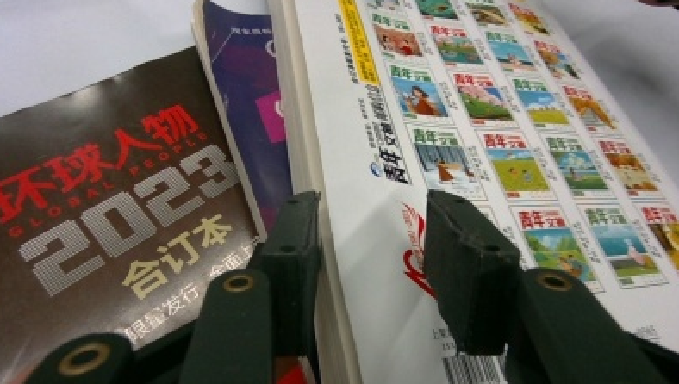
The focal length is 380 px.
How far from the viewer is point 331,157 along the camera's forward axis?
12.5 centimetres

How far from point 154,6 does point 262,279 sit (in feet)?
0.66

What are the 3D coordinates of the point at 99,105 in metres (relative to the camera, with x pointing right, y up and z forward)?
(-0.104, 0.037, 0.162)

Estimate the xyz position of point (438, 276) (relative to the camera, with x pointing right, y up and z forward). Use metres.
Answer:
(0.024, -0.020, 0.089)

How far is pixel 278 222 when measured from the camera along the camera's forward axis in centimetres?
8.5

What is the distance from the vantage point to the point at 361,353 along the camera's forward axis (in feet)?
0.30

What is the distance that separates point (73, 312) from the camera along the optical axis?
12.1cm

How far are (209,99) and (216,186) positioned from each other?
0.05 meters

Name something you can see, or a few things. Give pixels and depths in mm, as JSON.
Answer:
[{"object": "dark magazine", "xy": [107, 221], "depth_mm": 138}, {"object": "purple book", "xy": [249, 117], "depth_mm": 155}]

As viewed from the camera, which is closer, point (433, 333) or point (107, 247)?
point (433, 333)

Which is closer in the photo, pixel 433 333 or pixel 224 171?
pixel 433 333

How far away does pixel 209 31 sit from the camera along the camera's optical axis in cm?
17.0

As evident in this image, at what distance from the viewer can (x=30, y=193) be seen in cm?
13.6

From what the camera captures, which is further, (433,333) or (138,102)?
(138,102)

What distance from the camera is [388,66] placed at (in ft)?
0.57

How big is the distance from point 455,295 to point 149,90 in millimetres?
162

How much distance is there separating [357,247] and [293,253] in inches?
1.52

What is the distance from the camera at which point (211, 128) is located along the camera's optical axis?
17.0 centimetres
